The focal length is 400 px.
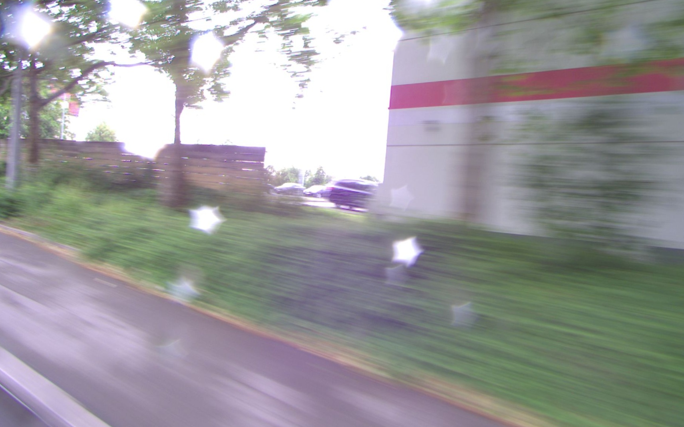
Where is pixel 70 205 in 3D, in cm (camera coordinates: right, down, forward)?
(-584, -18, 830)

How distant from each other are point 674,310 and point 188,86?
16.3 ft

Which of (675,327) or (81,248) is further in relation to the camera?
(81,248)

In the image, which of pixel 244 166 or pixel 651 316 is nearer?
pixel 651 316

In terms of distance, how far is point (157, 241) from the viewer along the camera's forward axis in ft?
20.4

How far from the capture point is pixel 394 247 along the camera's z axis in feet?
14.2

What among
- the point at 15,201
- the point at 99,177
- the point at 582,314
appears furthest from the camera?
the point at 99,177

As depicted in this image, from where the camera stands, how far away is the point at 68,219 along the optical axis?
7.68 metres

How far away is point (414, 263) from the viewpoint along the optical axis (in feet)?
14.9

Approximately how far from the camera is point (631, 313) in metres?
3.58

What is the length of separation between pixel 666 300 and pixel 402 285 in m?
2.40

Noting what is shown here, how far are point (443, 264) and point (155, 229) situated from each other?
4.84 m

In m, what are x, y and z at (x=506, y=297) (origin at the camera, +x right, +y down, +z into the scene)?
(1.67, 0.82, 4.06)

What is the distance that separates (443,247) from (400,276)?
33.8 inches

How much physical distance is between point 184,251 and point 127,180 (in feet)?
33.3

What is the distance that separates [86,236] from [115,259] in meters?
1.34

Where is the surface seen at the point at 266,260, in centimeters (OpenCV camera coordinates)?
(-96, 58, 495)

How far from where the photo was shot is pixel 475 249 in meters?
5.10

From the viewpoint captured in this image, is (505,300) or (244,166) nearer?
(505,300)

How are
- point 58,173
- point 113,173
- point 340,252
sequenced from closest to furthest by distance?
point 340,252 → point 113,173 → point 58,173

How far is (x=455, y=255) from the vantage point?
197 inches

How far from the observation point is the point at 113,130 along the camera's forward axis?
68.3 m

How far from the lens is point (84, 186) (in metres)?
12.7
